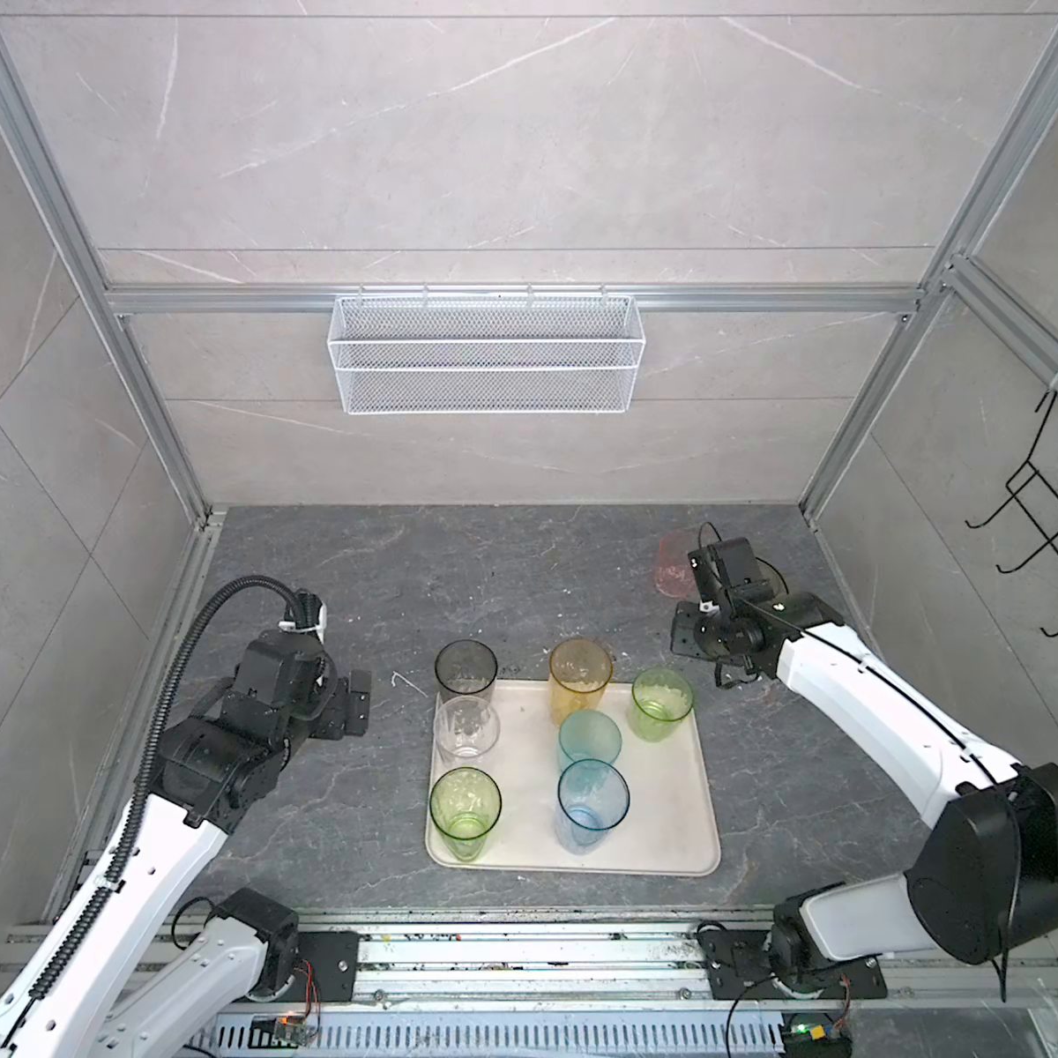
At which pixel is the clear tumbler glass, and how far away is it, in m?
(466, 726), 0.869 m
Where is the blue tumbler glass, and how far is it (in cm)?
(589, 805), 85.7 cm
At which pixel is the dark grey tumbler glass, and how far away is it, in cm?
(461, 668), 85.8 cm
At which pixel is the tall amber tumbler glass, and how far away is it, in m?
(581, 666), 0.856 m
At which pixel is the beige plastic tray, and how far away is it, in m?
(571, 797), 0.744 m
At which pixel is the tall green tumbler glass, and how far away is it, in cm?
(465, 812), 84.6 cm
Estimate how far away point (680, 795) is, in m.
0.88
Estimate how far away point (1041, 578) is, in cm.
78.3
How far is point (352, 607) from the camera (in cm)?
109.2
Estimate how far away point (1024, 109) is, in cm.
76.6
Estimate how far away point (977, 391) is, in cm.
88.0
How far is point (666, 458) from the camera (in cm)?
121.4
